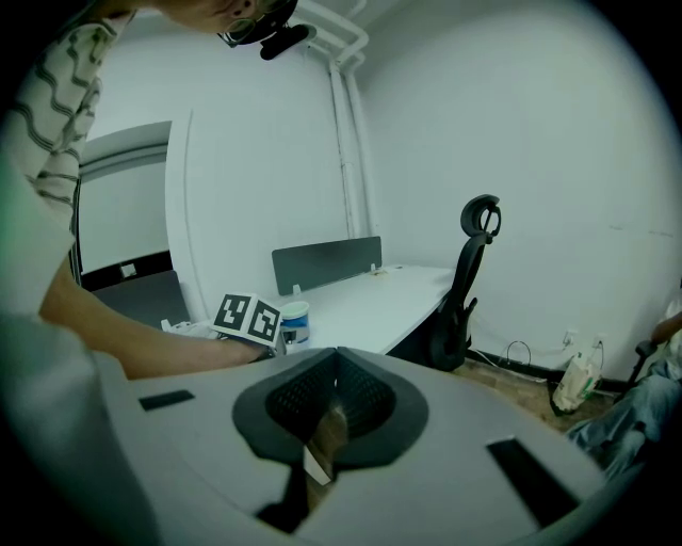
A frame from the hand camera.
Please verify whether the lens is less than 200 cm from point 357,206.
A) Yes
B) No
A
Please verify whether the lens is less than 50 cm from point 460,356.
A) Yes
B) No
B
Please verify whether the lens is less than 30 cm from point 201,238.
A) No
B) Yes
A
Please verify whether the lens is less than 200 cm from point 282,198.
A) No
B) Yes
B
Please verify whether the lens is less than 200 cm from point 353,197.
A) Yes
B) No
A
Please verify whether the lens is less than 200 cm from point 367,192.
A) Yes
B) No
A
